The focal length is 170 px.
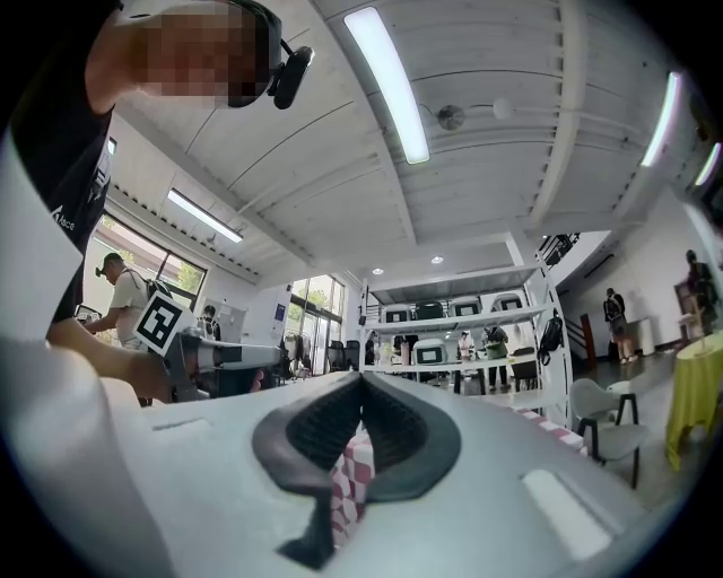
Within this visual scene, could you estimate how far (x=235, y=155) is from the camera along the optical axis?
137.0 centimetres

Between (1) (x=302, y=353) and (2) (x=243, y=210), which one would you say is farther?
(1) (x=302, y=353)

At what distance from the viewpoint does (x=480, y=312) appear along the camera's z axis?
1536mm

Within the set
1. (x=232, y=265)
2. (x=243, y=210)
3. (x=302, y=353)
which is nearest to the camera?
(x=243, y=210)

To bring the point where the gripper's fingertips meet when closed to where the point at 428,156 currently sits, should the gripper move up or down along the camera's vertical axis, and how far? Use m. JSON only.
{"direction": "up", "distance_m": 1.165}

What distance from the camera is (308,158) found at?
60.73 inches

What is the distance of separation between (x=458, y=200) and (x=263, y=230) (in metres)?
2.815

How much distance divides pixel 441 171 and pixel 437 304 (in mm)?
1507

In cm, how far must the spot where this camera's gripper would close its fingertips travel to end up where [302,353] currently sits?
553.5

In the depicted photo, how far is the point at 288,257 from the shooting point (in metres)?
3.372

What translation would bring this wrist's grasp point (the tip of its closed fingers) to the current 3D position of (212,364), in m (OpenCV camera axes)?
(-0.175, 0.038, 0.054)

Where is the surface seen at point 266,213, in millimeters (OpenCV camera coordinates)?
(-1426, -1138, 2247)

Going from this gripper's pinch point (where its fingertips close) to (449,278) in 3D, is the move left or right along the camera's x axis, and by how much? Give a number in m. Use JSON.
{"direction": "right", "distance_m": 0.918}

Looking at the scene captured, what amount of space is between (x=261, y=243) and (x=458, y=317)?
3342mm

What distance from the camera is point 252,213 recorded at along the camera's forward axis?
214.7 cm

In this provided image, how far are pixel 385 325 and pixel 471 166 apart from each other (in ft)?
6.610

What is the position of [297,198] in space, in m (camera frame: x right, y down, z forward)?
(-0.843, -1.218, 2.034)

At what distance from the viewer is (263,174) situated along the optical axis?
166.4 cm

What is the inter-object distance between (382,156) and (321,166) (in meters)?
0.714

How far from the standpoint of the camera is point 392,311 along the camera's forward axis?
193.6 centimetres

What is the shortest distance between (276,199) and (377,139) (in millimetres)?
1545

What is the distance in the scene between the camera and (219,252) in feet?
10.284

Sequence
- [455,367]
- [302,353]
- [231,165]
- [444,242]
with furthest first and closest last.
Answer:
1. [302,353]
2. [444,242]
3. [231,165]
4. [455,367]

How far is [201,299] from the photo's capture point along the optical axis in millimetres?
2850

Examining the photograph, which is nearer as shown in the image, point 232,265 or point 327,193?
point 327,193

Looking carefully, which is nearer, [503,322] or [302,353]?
[503,322]

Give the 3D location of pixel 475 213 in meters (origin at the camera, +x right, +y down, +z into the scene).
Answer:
(1.635, -1.091, 2.073)
